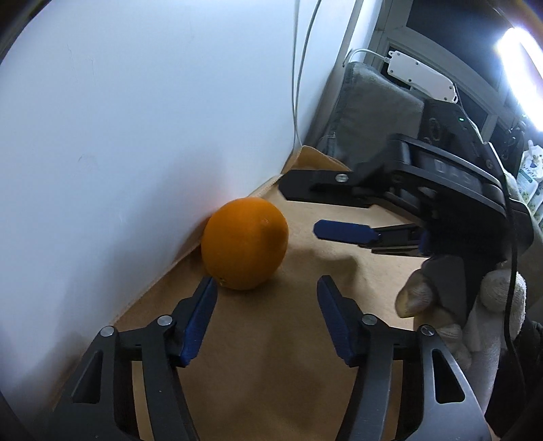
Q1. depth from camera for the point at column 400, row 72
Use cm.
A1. 22.6

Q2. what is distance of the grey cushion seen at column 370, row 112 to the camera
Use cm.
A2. 25.8

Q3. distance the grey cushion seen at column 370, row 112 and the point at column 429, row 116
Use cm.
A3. 18.6

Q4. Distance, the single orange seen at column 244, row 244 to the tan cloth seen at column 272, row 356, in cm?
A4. 7.9

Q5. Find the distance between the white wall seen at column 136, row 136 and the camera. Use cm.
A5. 6.5

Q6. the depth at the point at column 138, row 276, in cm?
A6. 10.7

